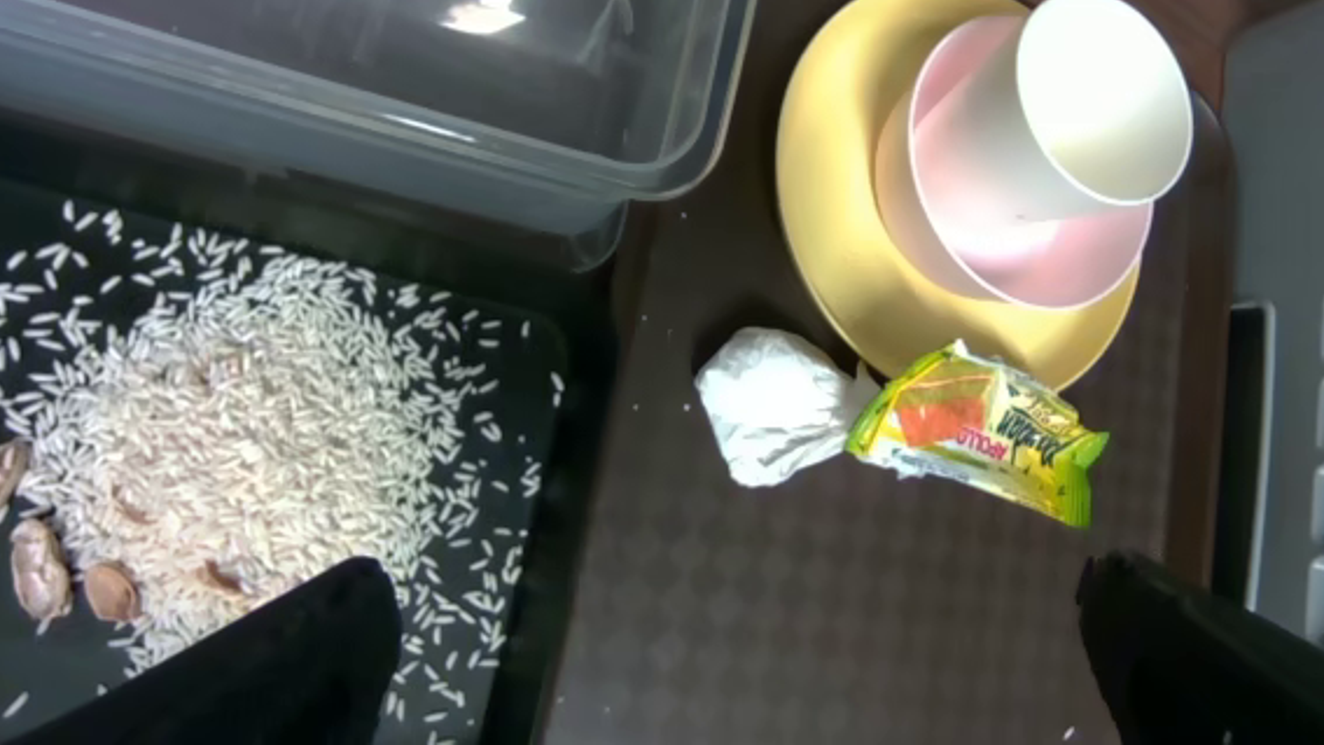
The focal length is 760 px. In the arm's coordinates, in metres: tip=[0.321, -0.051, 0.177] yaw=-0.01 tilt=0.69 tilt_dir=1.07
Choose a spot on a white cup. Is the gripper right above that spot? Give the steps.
White cup: at (1103, 94)
Going straight down, the gripper lands at: (537, 491)
Gap right in the picture ≈ 0.180 m
Gap up in the picture ≈ 0.143 m
Picture right, in the arm's axes = (cos(yaw), sin(yaw)) = (cos(-0.01), sin(-0.01)) = (1.000, -0.010)
Picture up, in the arm's axes = (-sin(yaw), cos(yaw)) = (0.010, 1.000)
Move = gap right × picture right + gap up × picture up = 0.180 × (1.000, -0.010) + 0.143 × (0.010, 1.000) = (0.181, 0.141) m
New position = tip + move = (0.321, -0.051) + (0.181, 0.141) = (0.502, 0.090) m
Length of the move = √(0.181² + 0.141²) = 0.229 m
Lined up (within 0.02 m)? 0.229 ≥ 0.02, so no
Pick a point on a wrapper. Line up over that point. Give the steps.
Wrapper: at (981, 430)
Going straight down, the gripper lands at: (537, 491)
Gap right in the picture ≈ 0.164 m
Gap up in the picture ≈ 0.024 m
Picture right, in the arm's axes = (cos(yaw), sin(yaw)) = (cos(-0.01), sin(-0.01)) = (1.000, -0.010)
Picture up, in the arm's axes = (-sin(yaw), cos(yaw)) = (0.010, 1.000)
Move = gap right × picture right + gap up × picture up = 0.164 × (1.000, -0.010) + 0.024 × (0.010, 1.000) = (0.164, 0.022) m
New position = tip + move = (0.321, -0.051) + (0.164, 0.022) = (0.485, -0.029) m
Length of the move = √(0.164² + 0.022²) = 0.165 m
Lined up before moving (within 0.02 m)? 0.165 ≥ 0.02, so no
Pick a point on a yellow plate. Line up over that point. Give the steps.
Yellow plate: at (846, 255)
Going straight down, the gripper lands at: (537, 491)
Gap right in the picture ≈ 0.118 m
Gap up in the picture ≈ 0.094 m
Picture right, in the arm's axes = (cos(yaw), sin(yaw)) = (cos(-0.01), sin(-0.01)) = (1.000, -0.010)
Picture up, in the arm's axes = (-sin(yaw), cos(yaw)) = (0.010, 1.000)
Move = gap right × picture right + gap up × picture up = 0.118 × (1.000, -0.010) + 0.094 × (0.010, 1.000) = (0.119, 0.093) m
New position = tip + move = (0.321, -0.051) + (0.119, 0.093) = (0.440, 0.042) m
Length of the move = √(0.119² + 0.093²) = 0.151 m
Lined up before moving (within 0.02 m)? 0.151 ≥ 0.02, so no
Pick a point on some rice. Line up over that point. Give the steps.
Rice: at (239, 442)
Going straight down, the gripper lands at: (537, 491)
Gap right in the picture ≈ -0.091 m
Gap up in the picture ≈ 0.016 m
Picture right, in the arm's axes = (cos(yaw), sin(yaw)) = (cos(-0.01), sin(-0.01)) = (1.000, -0.010)
Picture up, in the arm's axes = (-sin(yaw), cos(yaw)) = (0.010, 1.000)
Move = gap right × picture right + gap up × picture up = -0.091 × (1.000, -0.010) + 0.016 × (0.010, 1.000) = (-0.091, 0.017) m
New position = tip + move = (0.321, -0.051) + (-0.091, 0.017) = (0.230, -0.034) m
Length of the move = √((-0.091)² + 0.017²) = 0.093 m
Lined up before moving (within 0.02 m)? 0.093 ≥ 0.02, so no
